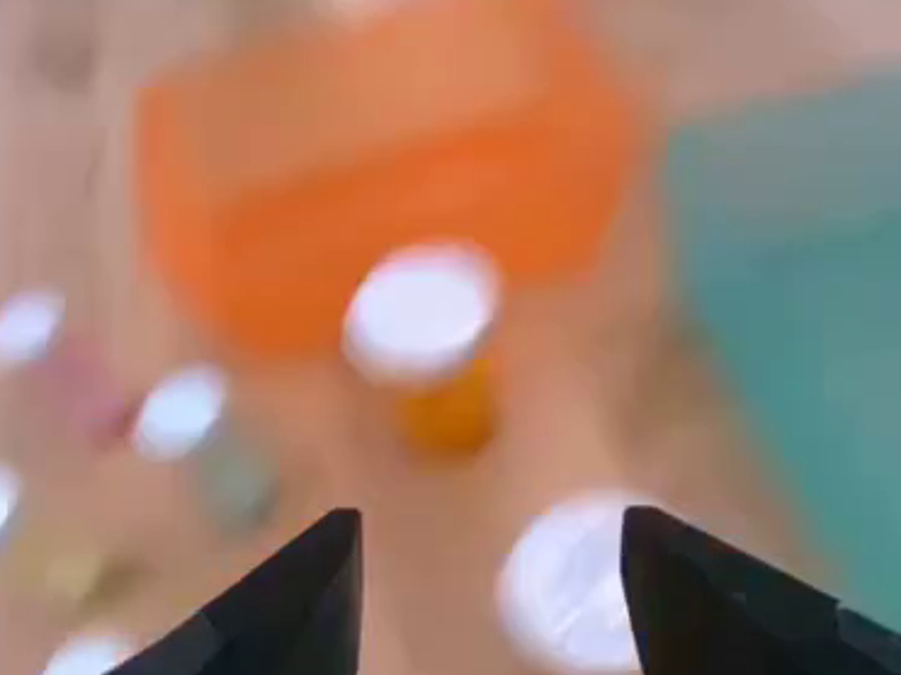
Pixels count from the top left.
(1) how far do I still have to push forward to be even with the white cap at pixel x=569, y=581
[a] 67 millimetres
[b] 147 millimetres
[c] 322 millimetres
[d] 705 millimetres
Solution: [a] 67 millimetres
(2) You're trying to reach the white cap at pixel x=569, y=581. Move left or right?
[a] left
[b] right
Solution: [b] right
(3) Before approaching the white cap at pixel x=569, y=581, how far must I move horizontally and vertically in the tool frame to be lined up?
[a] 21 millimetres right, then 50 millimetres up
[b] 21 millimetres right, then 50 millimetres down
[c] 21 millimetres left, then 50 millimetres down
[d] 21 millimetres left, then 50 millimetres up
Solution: [b] 21 millimetres right, then 50 millimetres down
